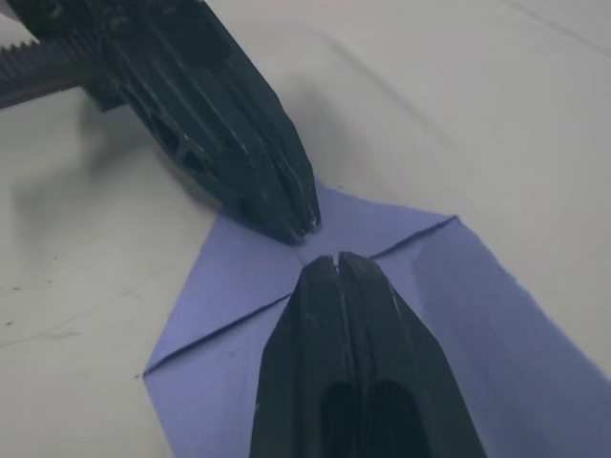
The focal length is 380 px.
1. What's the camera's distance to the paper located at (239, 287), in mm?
Around 98 millimetres.
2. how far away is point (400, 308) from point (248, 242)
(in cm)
They're about 5.2 centimetres apart.
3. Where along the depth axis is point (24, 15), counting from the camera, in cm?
Close to 9.8 centimetres.
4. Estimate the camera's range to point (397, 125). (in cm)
Around 15.0 centimetres.
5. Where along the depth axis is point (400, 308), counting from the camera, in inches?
2.7 inches.
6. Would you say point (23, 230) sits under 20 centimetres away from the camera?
yes
